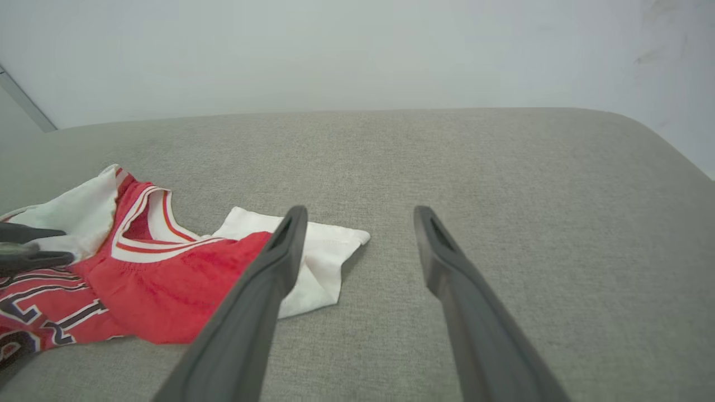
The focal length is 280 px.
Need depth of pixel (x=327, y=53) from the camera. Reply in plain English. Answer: About 52.2 cm from the camera.
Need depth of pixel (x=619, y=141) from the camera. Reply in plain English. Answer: About 31.9 cm from the camera.
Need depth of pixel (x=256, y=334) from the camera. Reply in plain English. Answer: About 6.4 cm from the camera.
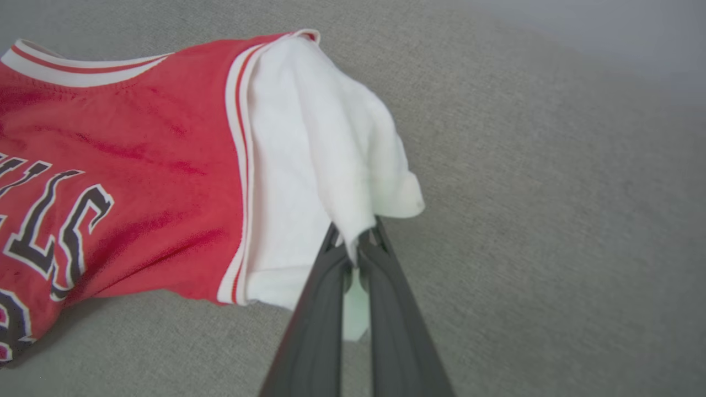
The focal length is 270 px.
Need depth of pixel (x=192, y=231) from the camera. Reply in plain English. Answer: About 15.7 cm from the camera.
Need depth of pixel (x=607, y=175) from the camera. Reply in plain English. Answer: About 17.6 cm from the camera.
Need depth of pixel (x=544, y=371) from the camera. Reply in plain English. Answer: About 14.5 cm from the camera.
